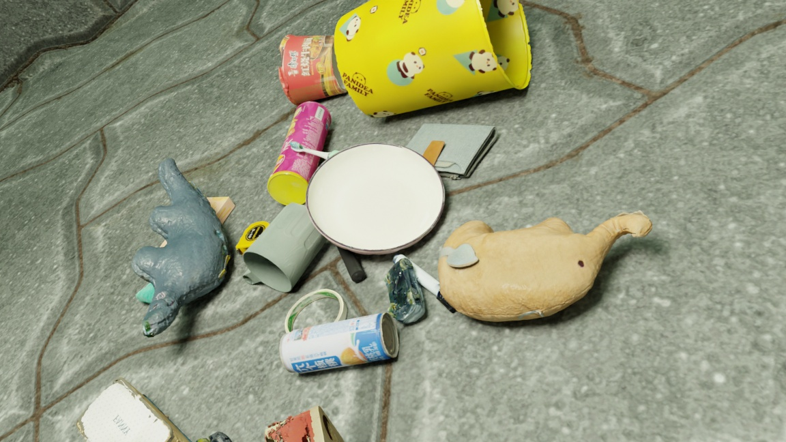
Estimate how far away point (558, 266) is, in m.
0.636
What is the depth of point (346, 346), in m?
0.713
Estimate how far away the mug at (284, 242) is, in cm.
91.1
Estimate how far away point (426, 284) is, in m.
0.767
